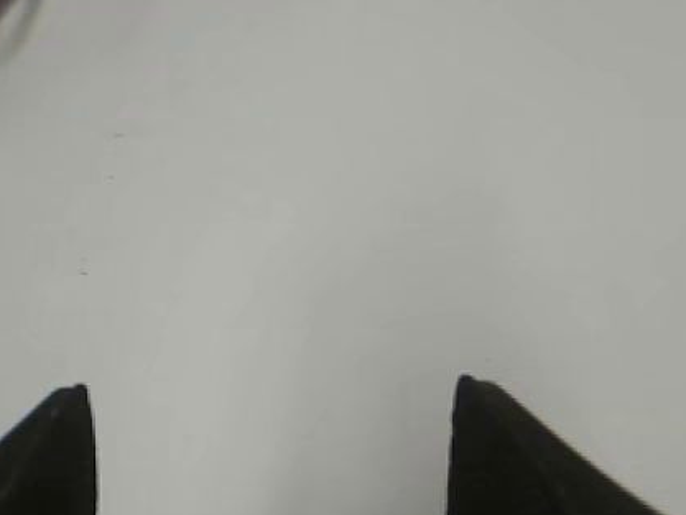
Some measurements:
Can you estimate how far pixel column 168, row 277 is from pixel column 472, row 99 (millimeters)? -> 211
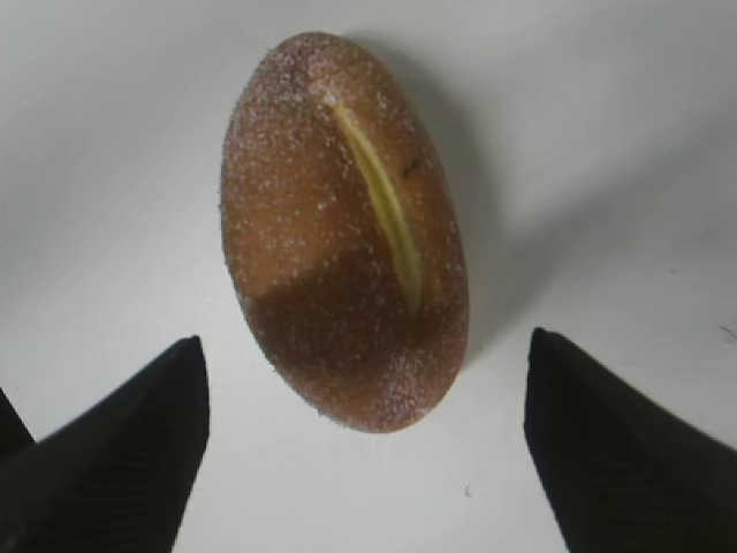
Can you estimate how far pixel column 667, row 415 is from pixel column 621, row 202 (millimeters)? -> 106
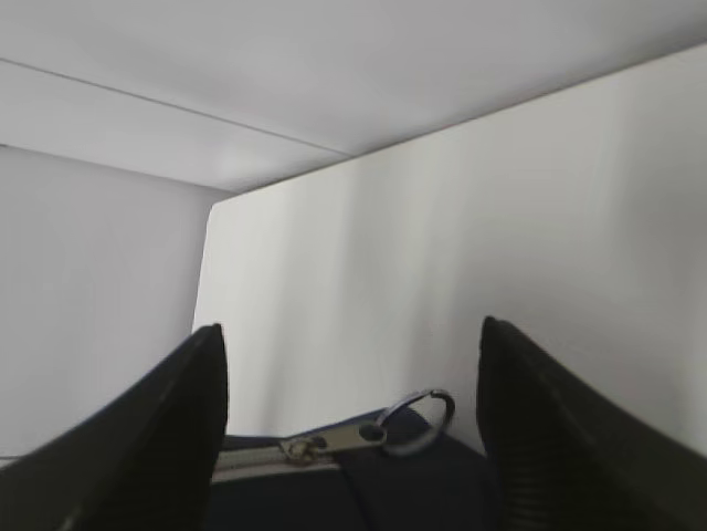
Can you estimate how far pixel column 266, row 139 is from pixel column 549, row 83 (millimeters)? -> 236
